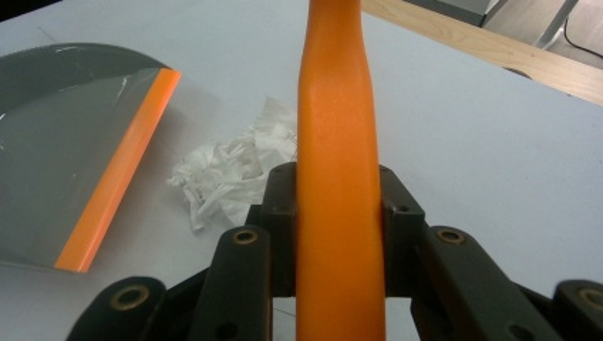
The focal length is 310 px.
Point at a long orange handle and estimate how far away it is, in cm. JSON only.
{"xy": [340, 289], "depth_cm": 7.4}
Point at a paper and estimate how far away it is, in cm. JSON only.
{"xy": [221, 174], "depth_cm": 21.8}
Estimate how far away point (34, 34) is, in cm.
38.0
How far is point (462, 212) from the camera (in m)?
0.23
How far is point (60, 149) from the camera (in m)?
0.26
